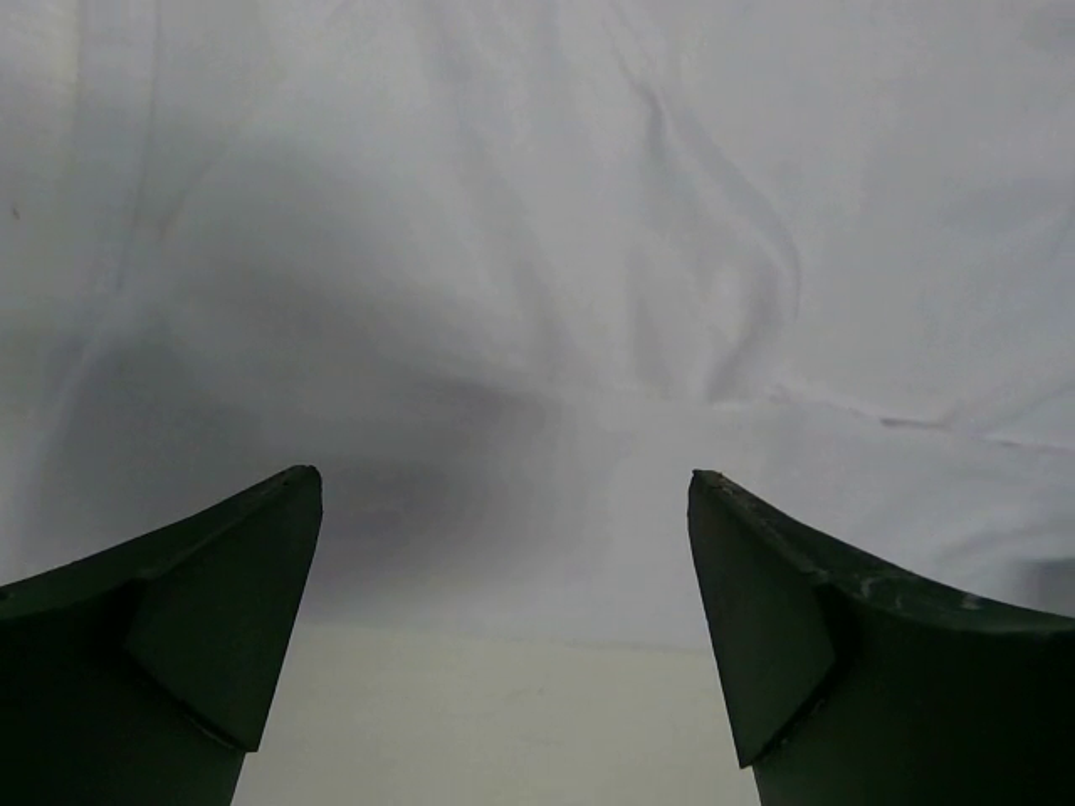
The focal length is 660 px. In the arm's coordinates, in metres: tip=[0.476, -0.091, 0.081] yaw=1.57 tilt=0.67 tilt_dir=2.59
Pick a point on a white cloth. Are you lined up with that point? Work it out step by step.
White cloth: pixel (513, 264)
Spot straight below the gripper: (430, 401)
Error right in the picture ~ 0.027 m
Error up in the picture ~ 0.041 m
Picture right, in the arm's axes = (cos(yaw), sin(yaw)) = (cos(1.57), sin(1.57)) = (0.001, 1.000)
Picture up, in the arm's axes = (-sin(yaw), cos(yaw)) = (-1.000, 0.001)
Move = error right * picture right + error up * picture up = 0.027 * (0.001, 1.000) + 0.041 * (-1.000, 0.001) = (-0.041, 0.027) m
Goal = tip + move = (0.476, -0.091) + (-0.041, 0.027) = (0.435, -0.064) m
Length of the move = sqrt((-0.041)**2 + 0.027**2) = 0.049 m
Lined up (within 0.02 m)? 0.049 >= 0.02, so no
